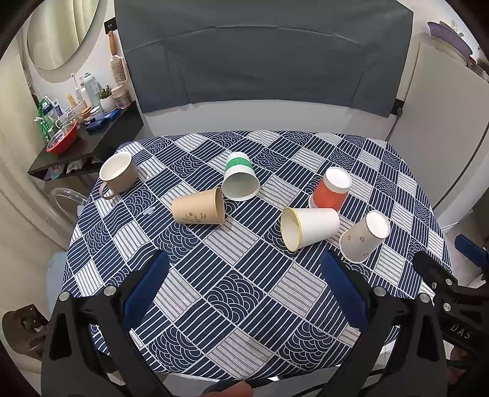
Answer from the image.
> Which side of the image centre is crowded by the tan mug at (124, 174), left or right?
A) left
B) right
A
> Numbering the items starting from the image's right edge, which gets number 1, the brown paper cup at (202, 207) or the tan mug?
A) the tan mug
B) the brown paper cup
B
